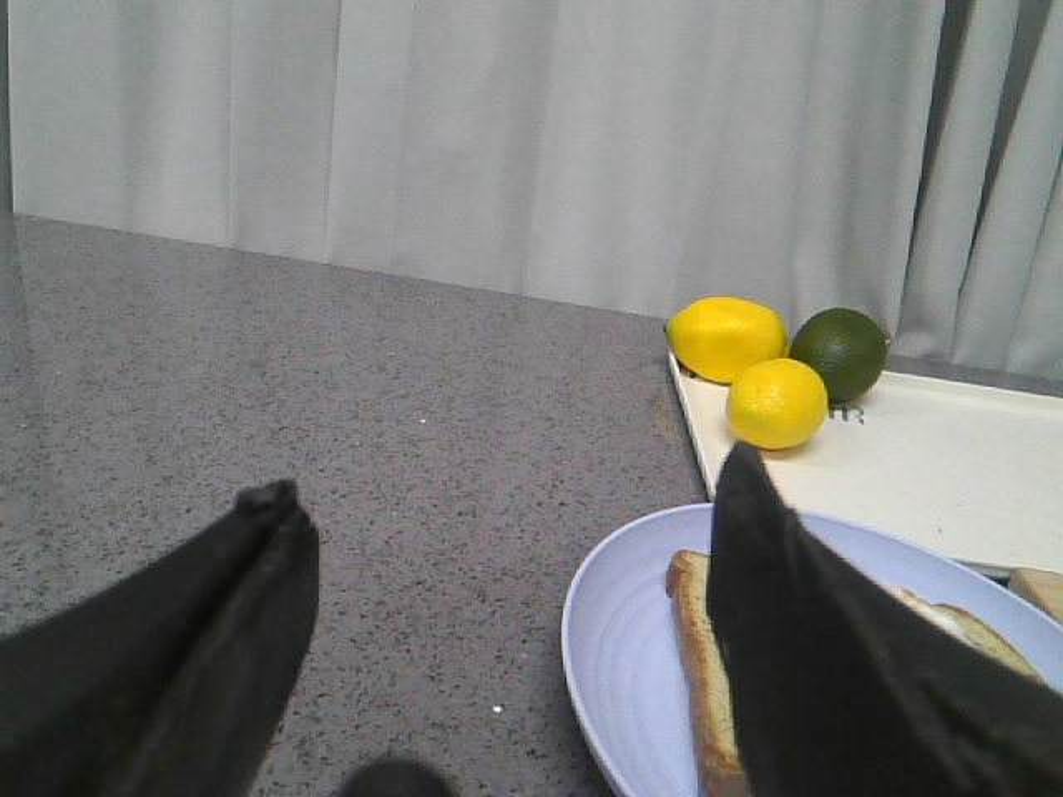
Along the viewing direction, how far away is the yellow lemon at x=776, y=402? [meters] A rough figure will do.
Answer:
0.50 meters
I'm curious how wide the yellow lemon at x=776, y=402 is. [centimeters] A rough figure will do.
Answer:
6 centimeters
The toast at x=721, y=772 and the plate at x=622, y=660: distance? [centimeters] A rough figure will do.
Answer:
7 centimeters
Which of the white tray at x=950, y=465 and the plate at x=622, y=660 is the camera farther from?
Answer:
the white tray
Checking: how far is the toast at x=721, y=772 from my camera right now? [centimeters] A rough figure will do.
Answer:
27 centimeters
